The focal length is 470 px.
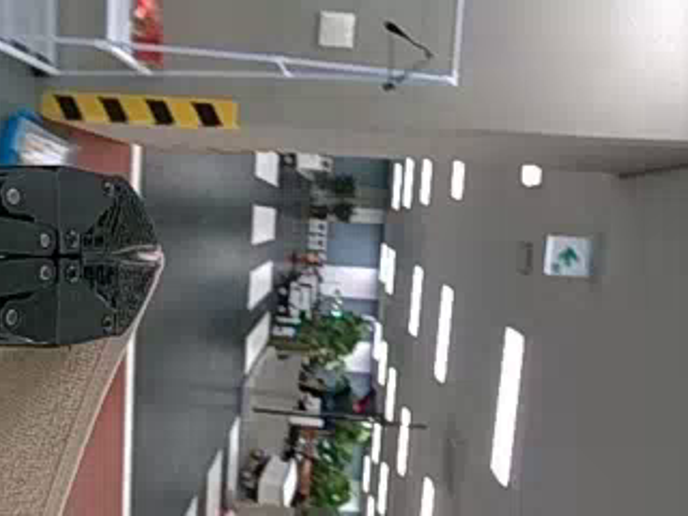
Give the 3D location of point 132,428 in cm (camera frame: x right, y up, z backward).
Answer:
(-137.8, -111.3, -292.3)

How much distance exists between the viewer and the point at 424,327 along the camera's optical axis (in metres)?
7.523

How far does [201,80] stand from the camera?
5.619ft

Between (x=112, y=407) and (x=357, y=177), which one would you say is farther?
(x=357, y=177)

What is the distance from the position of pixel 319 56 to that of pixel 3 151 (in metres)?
1.188

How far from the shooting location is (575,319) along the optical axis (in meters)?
2.951

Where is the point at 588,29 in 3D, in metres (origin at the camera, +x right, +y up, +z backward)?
(0.866, 0.818, -1.711)

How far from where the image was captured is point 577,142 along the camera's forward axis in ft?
6.075

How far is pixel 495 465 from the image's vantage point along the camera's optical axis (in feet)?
13.084

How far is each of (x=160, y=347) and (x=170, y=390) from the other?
1.619ft

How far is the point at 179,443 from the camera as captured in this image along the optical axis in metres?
3.861

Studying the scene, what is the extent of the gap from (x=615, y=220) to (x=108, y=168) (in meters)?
2.714

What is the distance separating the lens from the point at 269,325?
845.0cm

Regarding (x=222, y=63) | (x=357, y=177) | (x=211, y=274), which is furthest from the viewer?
(x=357, y=177)

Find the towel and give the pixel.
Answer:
(16, 420)

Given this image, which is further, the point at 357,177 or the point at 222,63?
the point at 357,177

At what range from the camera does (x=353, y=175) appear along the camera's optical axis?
11.355 m

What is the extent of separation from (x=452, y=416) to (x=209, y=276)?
327.8 cm
